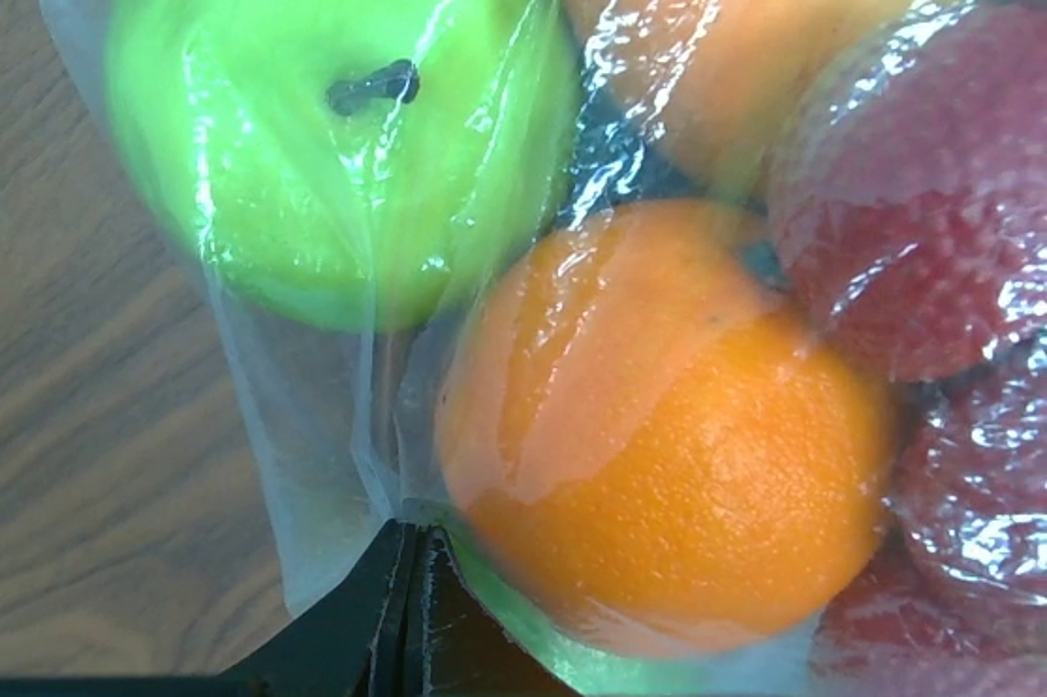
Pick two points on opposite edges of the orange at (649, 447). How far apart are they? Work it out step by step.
Physical size ~ 6.0 cm
Opposite edges: (495, 566), (807, 327)
Apparent size = sqrt((807 - 495)**2 + (566 - 327)**2) = 393 px
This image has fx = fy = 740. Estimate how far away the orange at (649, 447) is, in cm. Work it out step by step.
Depth = focal length * physical size / apparent size = 740 * 6.0 / 393 = 11.3 cm
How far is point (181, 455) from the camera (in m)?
0.204
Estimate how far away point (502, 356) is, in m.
0.115
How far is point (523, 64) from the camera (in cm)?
12.4
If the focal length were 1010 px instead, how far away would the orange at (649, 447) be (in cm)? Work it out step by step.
Depth = focal length * physical size / apparent size = 1010 * 6.0 / 393 = 15.4 cm
